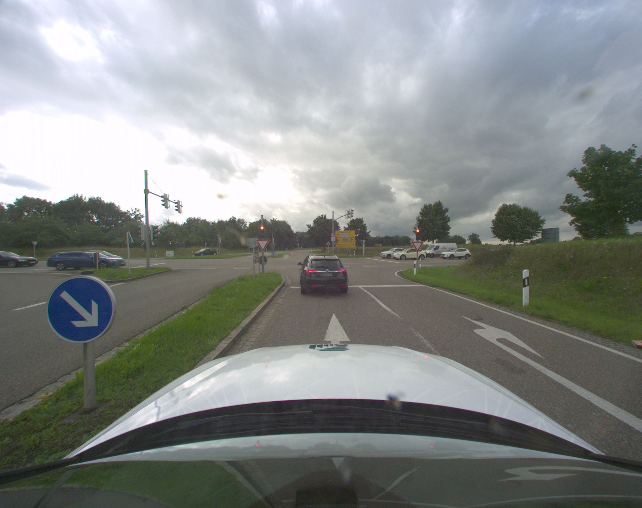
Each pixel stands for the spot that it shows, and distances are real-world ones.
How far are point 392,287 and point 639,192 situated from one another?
13.9 metres

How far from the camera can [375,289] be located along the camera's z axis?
32.8 ft

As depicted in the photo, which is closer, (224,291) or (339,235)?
(224,291)

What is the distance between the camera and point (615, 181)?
12887mm

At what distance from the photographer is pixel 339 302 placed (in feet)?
25.1

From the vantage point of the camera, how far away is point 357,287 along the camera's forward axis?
34.3ft

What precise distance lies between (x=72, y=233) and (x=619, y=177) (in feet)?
241

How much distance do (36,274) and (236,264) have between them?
14070 millimetres

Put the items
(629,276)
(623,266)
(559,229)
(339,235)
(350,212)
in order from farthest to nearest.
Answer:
(559,229), (339,235), (350,212), (623,266), (629,276)

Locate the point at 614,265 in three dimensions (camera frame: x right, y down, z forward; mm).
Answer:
(9271, 420, 7702)

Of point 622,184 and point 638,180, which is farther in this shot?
point 622,184

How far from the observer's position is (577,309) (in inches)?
245

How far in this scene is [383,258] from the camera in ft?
120

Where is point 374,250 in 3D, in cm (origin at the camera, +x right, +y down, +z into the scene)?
(1127, -45, 5582)

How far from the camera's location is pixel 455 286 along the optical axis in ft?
33.0

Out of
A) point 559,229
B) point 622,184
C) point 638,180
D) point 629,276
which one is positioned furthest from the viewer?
point 559,229

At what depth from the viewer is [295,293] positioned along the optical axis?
926cm

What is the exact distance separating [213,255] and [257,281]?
1320 inches

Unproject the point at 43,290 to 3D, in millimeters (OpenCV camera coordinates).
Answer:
(-13103, 1728, 11158)

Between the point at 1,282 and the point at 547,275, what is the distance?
1072 inches

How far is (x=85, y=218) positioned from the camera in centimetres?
5411

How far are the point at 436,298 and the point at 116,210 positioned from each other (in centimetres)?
7719

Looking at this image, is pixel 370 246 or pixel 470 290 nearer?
pixel 470 290
